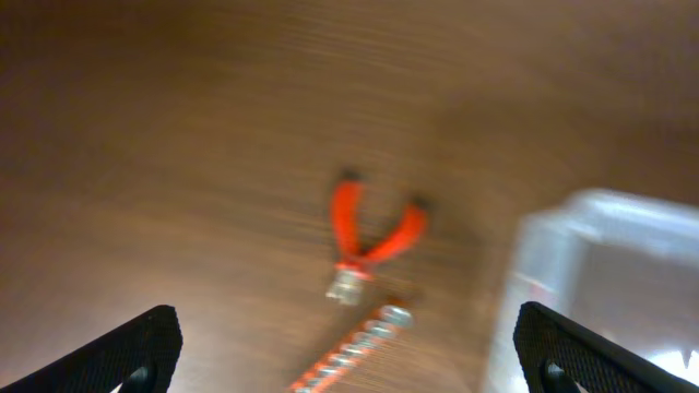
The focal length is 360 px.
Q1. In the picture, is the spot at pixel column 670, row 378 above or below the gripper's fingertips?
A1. below

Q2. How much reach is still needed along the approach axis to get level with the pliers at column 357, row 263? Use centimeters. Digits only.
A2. 17.1

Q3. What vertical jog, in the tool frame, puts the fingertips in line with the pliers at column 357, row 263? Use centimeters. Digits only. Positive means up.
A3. -10.8

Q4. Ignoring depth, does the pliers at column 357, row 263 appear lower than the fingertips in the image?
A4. no

